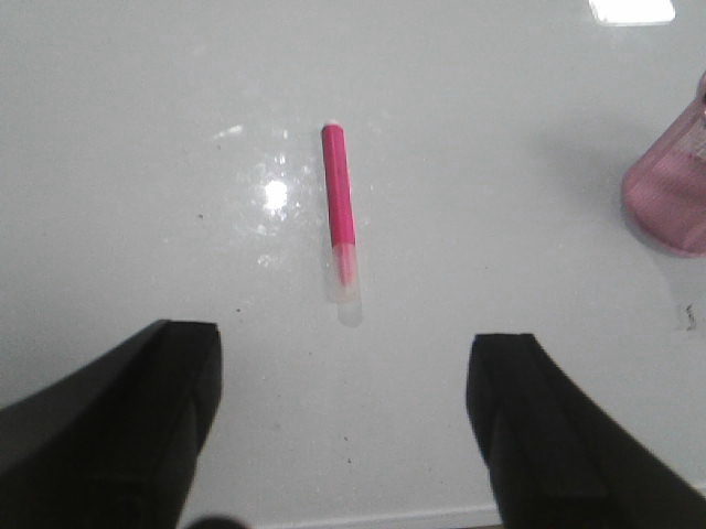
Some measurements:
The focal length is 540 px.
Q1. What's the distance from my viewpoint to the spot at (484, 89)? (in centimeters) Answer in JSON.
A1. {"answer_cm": 40.9}

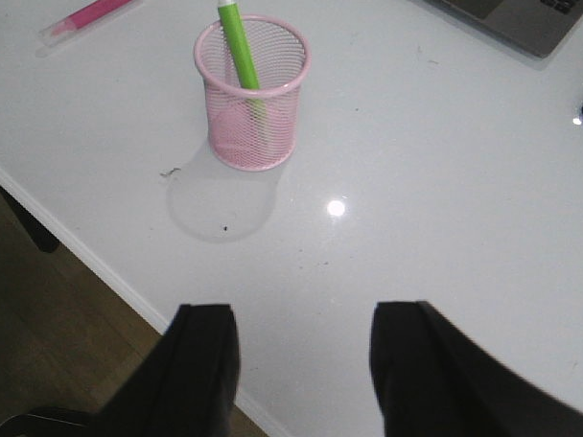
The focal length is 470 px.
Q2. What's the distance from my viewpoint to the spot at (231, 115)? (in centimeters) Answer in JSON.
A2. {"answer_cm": 36.6}

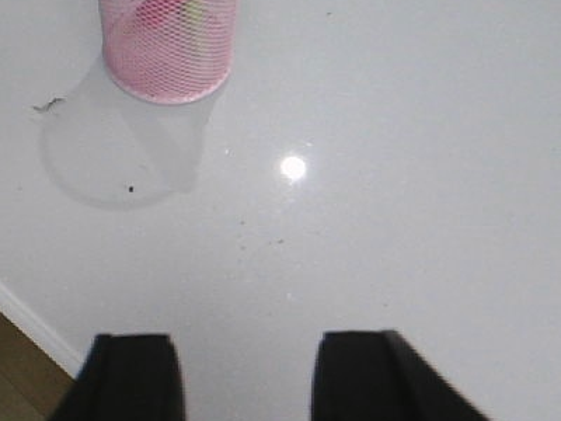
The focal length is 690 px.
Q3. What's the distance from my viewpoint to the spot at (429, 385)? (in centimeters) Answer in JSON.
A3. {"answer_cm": 9.8}

